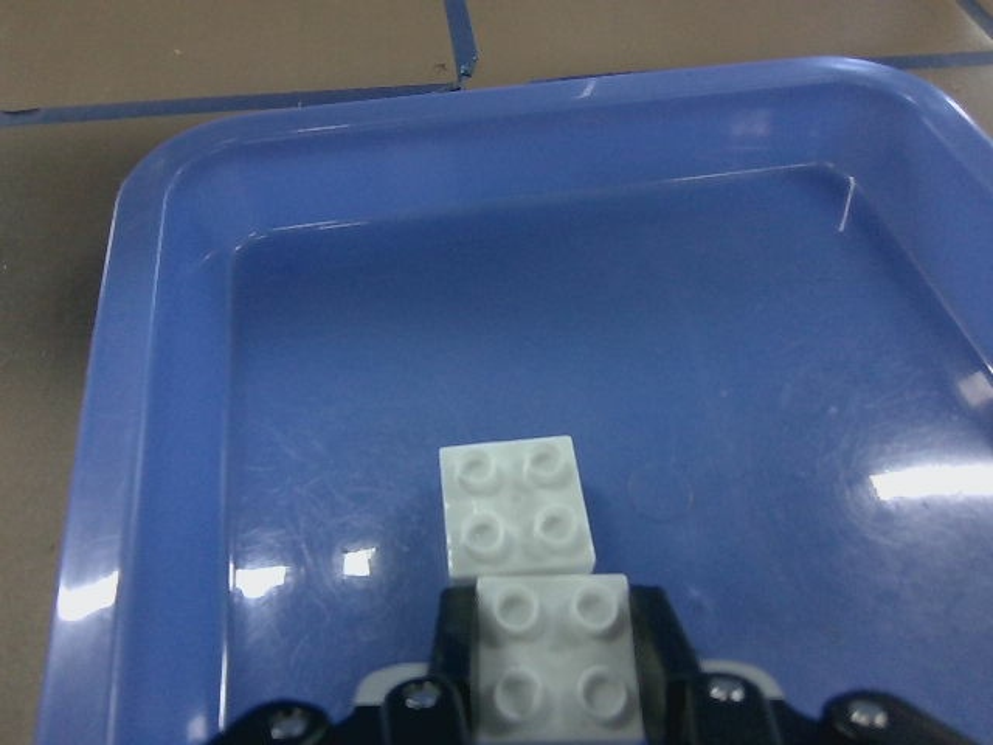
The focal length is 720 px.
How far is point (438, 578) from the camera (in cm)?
17.3
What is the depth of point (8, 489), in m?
0.186
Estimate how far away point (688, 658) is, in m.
0.126
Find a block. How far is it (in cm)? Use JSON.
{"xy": [515, 508], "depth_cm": 16.3}
